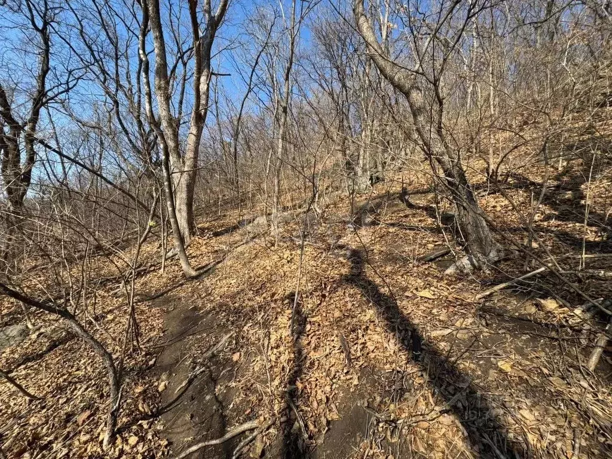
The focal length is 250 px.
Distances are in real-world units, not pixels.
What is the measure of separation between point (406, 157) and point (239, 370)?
310 cm

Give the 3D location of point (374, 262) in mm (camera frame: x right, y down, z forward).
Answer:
(1220, 581, 4508)

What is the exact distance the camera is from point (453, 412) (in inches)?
81.2

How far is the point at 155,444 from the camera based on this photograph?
95.3 inches

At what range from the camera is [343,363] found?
279 cm

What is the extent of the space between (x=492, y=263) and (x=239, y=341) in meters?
3.61

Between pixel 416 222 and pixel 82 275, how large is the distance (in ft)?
18.6

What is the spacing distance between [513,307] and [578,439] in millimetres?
1282

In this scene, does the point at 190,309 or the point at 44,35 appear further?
the point at 44,35

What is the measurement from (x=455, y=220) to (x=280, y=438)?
358cm

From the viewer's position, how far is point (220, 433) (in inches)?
95.5

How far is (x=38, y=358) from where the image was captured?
3854 millimetres

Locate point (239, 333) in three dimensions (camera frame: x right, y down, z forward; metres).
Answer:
(-0.93, 1.47, 3.57)

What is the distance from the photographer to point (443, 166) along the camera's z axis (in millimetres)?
3465

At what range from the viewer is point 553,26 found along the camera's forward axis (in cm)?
576

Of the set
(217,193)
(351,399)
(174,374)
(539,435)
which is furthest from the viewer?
(217,193)

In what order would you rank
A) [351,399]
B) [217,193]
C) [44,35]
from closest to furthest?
1. [351,399]
2. [44,35]
3. [217,193]

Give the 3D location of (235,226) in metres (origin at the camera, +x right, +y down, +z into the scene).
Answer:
(-2.32, -0.09, 8.34)

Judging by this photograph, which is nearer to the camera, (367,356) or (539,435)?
(539,435)

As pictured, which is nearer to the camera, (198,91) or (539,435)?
(539,435)

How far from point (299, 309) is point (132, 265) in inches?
93.6

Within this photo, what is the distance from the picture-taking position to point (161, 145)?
455 centimetres

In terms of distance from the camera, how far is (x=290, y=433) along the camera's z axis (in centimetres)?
229
